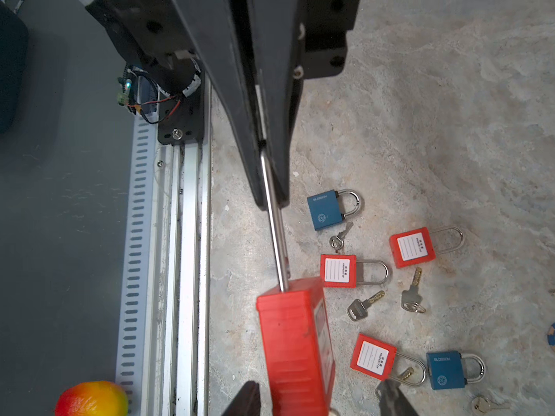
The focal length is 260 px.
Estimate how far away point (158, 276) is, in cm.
37.6
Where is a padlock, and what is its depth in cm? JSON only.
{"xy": [327, 215], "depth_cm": 34.6}
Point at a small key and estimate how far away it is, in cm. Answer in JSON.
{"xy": [338, 240], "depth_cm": 35.3}
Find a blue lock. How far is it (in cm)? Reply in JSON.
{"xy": [443, 362], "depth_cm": 30.1}
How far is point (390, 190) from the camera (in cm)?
35.7
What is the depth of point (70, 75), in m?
0.460
